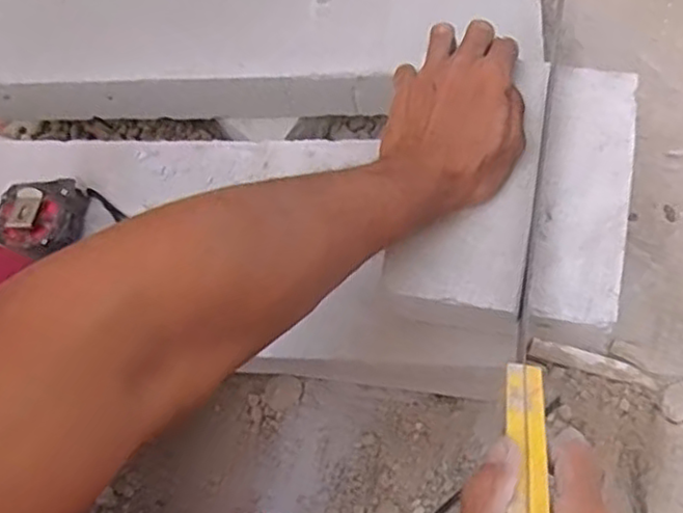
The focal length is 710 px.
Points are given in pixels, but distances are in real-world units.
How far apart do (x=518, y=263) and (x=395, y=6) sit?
0.339 metres

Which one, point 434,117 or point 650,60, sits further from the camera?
point 650,60

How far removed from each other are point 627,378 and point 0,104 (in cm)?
69.6

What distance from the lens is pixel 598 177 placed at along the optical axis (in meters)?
0.486

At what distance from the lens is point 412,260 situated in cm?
49.2

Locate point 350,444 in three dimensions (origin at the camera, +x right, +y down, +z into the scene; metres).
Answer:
(0.010, 0.178, 0.673)

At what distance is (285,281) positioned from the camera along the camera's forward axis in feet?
1.093

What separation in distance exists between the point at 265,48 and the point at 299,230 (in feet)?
1.406

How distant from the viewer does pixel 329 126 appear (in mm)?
824

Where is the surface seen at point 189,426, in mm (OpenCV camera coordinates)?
(-143, 161, 688)

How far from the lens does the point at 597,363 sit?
66.0cm

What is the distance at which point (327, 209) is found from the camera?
14.69 inches

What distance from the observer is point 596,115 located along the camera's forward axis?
501 mm

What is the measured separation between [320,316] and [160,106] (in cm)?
34.2

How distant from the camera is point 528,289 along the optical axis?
0.473m

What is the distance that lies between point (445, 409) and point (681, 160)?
352 millimetres

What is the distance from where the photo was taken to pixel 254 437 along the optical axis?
26.90 inches

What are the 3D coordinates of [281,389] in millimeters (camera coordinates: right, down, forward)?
(-56, 129, 691)

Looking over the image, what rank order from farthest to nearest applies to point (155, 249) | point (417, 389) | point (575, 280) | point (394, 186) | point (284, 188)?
point (417, 389) → point (575, 280) → point (394, 186) → point (284, 188) → point (155, 249)

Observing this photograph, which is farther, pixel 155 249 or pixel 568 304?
pixel 568 304

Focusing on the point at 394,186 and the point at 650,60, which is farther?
the point at 650,60

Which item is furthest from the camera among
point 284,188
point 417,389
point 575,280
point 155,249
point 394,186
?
point 417,389

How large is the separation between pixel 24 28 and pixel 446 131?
503 mm
